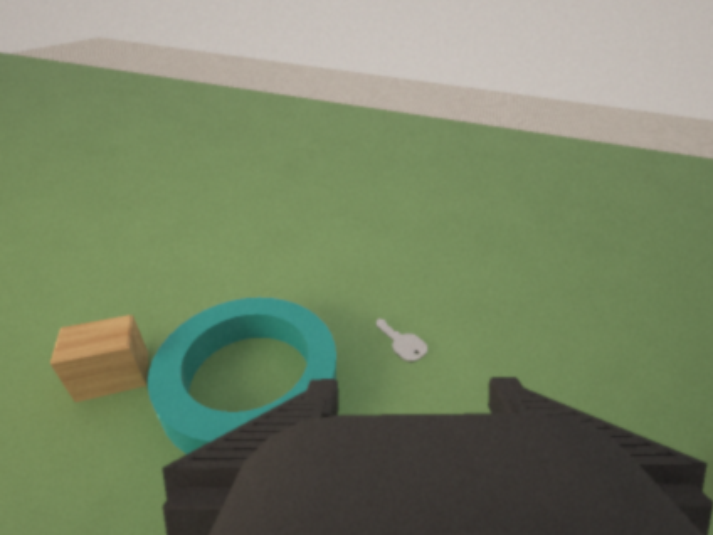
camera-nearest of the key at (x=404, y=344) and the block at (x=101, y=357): the block
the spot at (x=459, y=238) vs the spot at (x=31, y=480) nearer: the spot at (x=31, y=480)
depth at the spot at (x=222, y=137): 23.8 inches
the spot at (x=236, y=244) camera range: 15.4 inches
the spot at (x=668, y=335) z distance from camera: 12.4 inches
